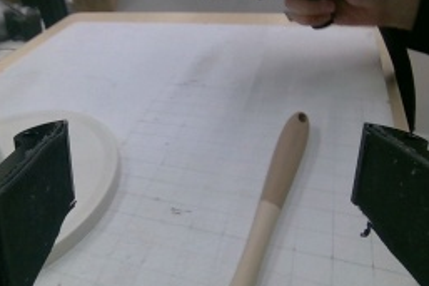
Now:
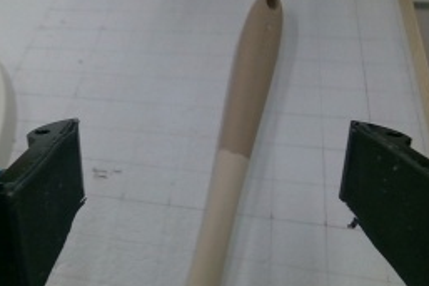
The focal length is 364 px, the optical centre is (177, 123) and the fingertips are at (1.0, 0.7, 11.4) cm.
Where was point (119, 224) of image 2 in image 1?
[187, 242]
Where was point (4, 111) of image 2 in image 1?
[115, 168]
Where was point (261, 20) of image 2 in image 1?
[294, 128]
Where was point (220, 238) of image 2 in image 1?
[257, 257]
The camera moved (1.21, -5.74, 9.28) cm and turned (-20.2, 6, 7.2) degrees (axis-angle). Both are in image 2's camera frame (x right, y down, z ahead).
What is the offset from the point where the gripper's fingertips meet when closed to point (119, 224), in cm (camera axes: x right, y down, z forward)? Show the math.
Match in image 1: (187, 242)
Lens distortion: small
Corrected for the turn = (187, 242) rotated by (20.2, -6, -7.2) degrees = (155, 110)
Disparity in y = 110 - 224 = -114 px
Pixels from centre = 110 - 123 = -13 px
Depth = (focal length × move down - pixels from centre × move ahead) / disparity = (364 × (-5.74) - (-13) × 9.28) / (-114) = (-2089.36 - (-120.64)) / (-114) = -1968.72 / (-114) = 17.3 cm
Right of the camera = (x - centre x) × depth / focal length = (119 - 177) × 17.3 / 364 = -2.8 cm
Down from the camera = (y - centre y) × depth / focal length = (224 - 123) × 17.3 / 364 = 4.8 cm
From the fingertips = (right, down, depth) - fingertips = (-2.8, 4.8, 17.3) - (1.0, 0.7, 11.4) = (-3.8, 4.1, 5.9) cm
Between the fingers? no
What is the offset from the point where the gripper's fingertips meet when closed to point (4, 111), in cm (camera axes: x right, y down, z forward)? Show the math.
Match in image 1: (115, 168)
Lens distortion: small
Corrected for the turn = (115, 168) rotated by (20.2, -6, -7.2) degrees = (71, 48)
Disparity in x = 71 - 4 = 67 px
Pixels from centre = 71 - 177 = -106 px
Depth = (focal length × move right - pixels from centre × move ahead) / disparity = (364 × 1.21 - (-106) × 9.28) / 67 = (440.44 - (-983.68)) / 67 = 1424.12 / 67 = 21.3 cm
Right of the camera = (x - centre x) × depth / focal length = (4 - 177) × 21.3 / 364 = -10.1 cm
Down from the camera = (y - centre y) × depth / focal length = (111 - 123) × 21.3 / 364 = -0.7 cm
From the fingertips = (right, down, depth) - fingertips = (-10.1, -0.7, 21.3) - (1.0, 0.7, 11.4) = (-11.1, -1.4, 9.9) cm
Between the fingers? no
